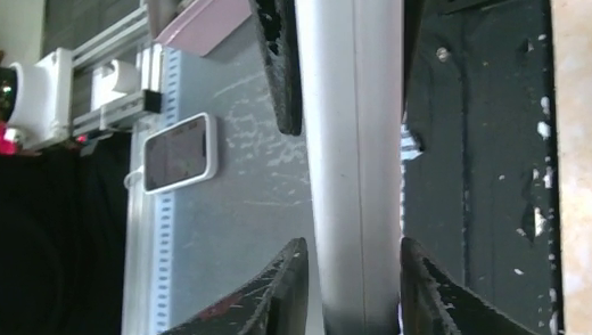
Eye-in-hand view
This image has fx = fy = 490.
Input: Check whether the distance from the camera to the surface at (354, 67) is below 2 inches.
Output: no
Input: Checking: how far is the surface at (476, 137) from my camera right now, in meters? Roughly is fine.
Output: 0.34 meters
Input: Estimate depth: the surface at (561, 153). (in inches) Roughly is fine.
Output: 12 inches
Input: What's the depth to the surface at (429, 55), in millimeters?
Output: 374 millimeters
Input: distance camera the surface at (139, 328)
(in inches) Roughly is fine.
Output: 26 inches
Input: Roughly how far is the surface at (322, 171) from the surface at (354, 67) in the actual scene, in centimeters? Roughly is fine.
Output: 2 centimeters
